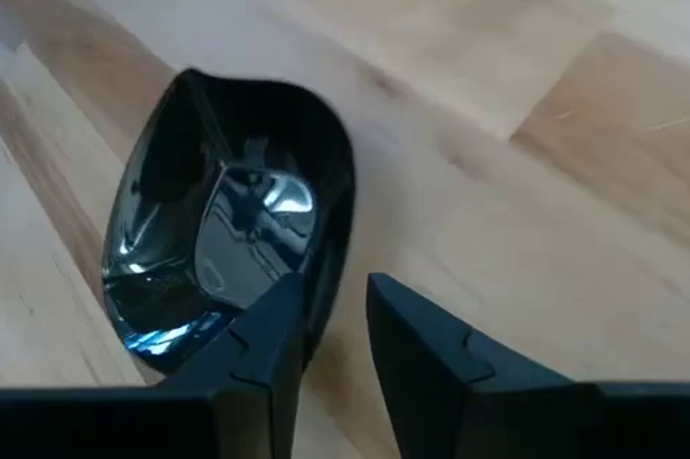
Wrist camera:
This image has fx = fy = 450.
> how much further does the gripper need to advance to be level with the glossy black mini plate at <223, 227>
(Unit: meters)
Around 0.033 m
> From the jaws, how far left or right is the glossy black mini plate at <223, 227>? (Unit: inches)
Left by 1.3 in
